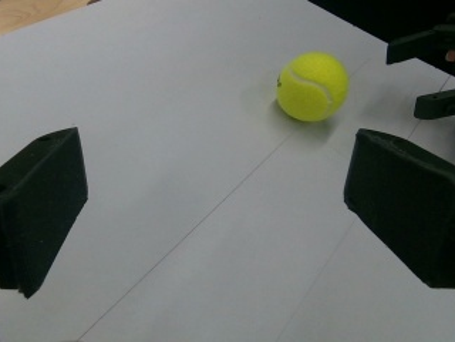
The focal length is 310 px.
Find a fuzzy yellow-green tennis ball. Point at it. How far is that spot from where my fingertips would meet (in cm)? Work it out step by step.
Where the fingertips would meet: pixel (209, 157), depth ≈ 10.8 cm
Fuzzy yellow-green tennis ball: pixel (312, 89), depth ≈ 27.7 cm
Forward = object depth - fingertip depth = 27.7 - 10.8 = 16.9 cm
Right of the fingertips ≈ 9.9 cm
Down from the fingertips ≈ -6.9 cm
Straight-line distance = √(forward² + right² + down²) = √(16.9² + 9.9² + (-6.9)²) = 20.8 cm
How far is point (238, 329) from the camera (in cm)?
20.2
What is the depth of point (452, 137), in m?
0.347
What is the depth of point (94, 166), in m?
0.255
